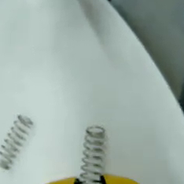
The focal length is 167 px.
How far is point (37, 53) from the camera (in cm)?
19.9
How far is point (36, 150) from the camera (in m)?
0.137
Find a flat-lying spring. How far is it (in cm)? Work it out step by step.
Position in the image: (94, 147)
Edge pixels: (82, 156), (104, 160)
Apparent size = sqrt((104 - 82)^2 + (160 - 156)^2) = 22 px
Actual size: about 1.8 cm
Distance = focal length * actual size / apparent size = 167 * 1.8 / 22 = 13.7 cm
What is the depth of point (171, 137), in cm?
13.4
